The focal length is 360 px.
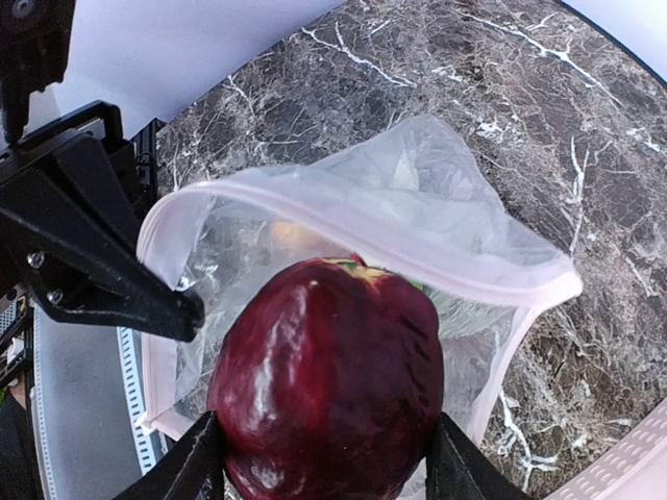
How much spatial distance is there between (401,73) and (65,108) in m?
0.610

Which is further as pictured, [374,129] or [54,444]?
[54,444]

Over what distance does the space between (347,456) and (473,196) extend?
0.312m

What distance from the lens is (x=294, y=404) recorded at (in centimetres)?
7.1

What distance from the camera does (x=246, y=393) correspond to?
77 millimetres

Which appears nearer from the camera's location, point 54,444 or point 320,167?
point 320,167

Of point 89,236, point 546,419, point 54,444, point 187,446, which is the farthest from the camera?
point 54,444

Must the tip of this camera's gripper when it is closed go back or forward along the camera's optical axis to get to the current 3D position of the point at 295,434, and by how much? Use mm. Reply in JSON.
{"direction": "back", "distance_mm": 24}

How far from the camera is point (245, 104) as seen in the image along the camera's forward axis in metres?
0.537

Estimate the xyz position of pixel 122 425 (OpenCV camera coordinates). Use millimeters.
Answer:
(-297, 257, 425)

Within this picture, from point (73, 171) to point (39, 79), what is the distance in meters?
0.034

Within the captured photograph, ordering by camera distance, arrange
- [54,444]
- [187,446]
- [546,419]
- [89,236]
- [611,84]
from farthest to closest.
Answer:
[54,444]
[611,84]
[546,419]
[89,236]
[187,446]

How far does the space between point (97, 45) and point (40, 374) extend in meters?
0.677

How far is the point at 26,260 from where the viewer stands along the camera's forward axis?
0.096 m

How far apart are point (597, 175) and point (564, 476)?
0.930 ft

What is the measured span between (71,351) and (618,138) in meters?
0.889

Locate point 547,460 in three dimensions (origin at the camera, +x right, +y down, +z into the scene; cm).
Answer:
(18.9, 17.8, 22.5)

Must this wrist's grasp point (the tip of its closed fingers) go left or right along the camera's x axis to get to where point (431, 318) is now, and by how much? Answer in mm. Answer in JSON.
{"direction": "right", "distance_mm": 27}

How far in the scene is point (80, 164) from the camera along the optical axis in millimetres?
101

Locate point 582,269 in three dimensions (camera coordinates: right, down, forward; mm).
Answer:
(233, 17, 265)

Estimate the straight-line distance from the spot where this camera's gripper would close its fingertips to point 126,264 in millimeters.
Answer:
76

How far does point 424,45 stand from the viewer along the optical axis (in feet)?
1.400

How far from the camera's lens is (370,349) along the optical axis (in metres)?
0.078

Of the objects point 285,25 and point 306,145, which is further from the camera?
point 285,25

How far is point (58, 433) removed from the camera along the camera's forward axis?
0.493m

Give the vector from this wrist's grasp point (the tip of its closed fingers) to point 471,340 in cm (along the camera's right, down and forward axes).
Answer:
(12.5, 2.4, 18.6)

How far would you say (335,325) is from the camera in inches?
3.00
